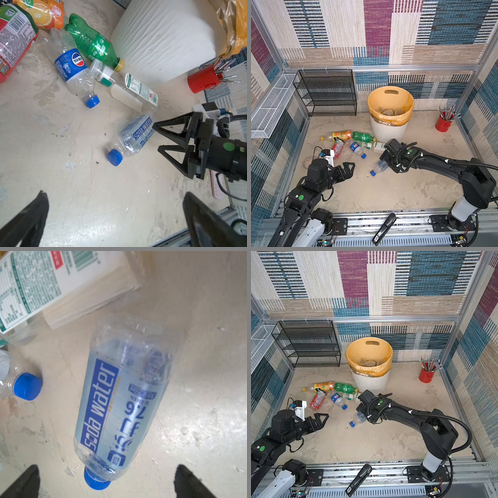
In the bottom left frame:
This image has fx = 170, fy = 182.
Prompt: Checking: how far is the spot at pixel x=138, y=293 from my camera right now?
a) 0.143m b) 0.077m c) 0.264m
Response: a

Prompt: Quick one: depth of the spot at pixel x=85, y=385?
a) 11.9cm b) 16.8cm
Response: a

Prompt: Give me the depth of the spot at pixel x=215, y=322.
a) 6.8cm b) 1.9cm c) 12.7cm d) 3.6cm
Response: c

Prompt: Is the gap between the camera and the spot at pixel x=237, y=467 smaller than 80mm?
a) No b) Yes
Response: a

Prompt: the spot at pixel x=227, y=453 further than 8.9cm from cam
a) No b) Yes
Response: b

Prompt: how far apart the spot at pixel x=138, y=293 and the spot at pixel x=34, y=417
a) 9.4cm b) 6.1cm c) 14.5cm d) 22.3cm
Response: d

